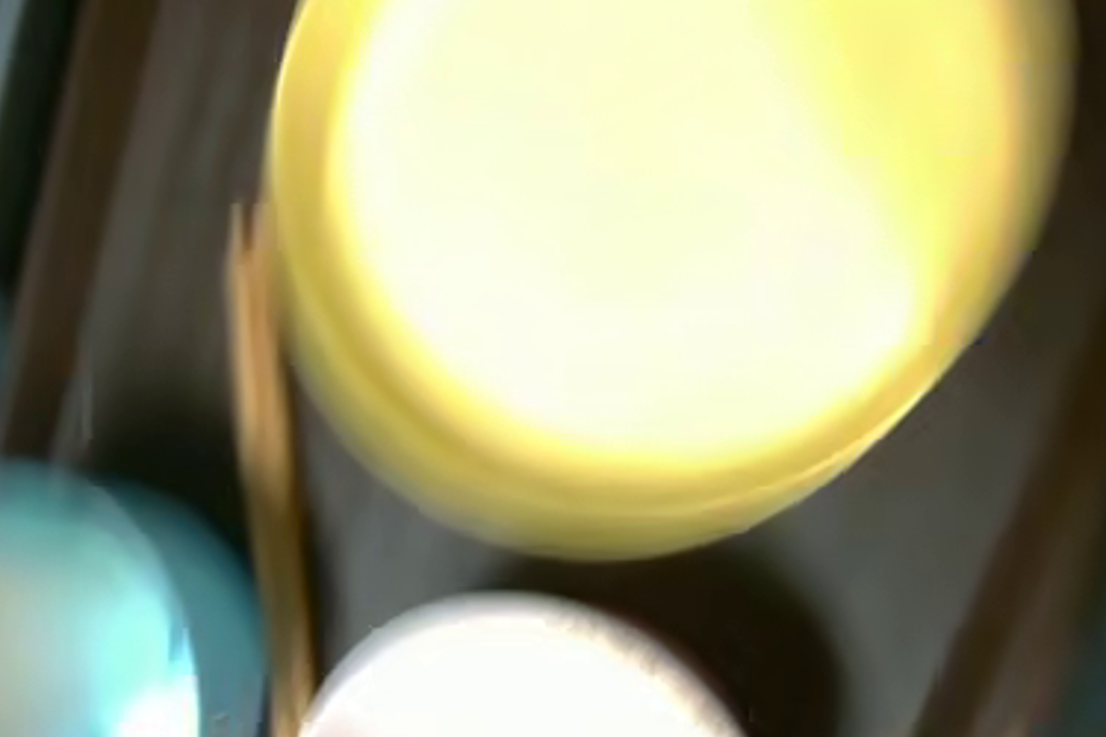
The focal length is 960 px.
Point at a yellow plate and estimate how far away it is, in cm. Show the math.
Pixel: (662, 184)
Endpoints: (281, 262), (1013, 262)
Apparent size = 1013 - 281 = 732 px
Real size: about 18.1 cm
Distance from the camera = focal length * real size / apparent size = 960 * 18.1 / 732 = 23.7 cm
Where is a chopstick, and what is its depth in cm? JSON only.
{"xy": [261, 399], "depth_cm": 27.9}
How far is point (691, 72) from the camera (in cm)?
23.1
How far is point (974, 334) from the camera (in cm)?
21.9
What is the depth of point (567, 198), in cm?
24.2
